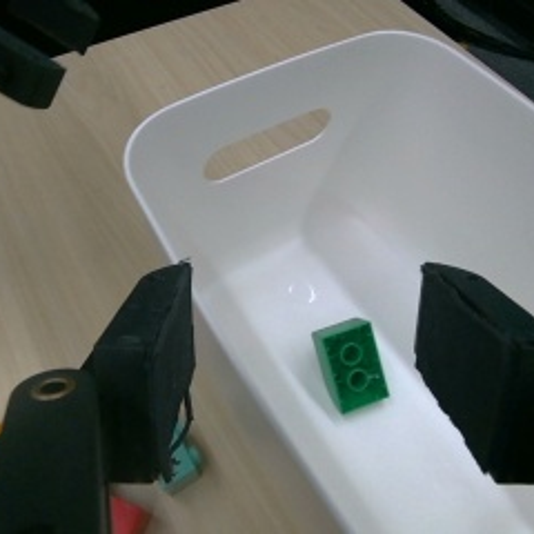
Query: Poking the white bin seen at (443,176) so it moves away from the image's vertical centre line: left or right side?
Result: Left.
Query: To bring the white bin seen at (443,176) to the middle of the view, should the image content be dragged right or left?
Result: Left.
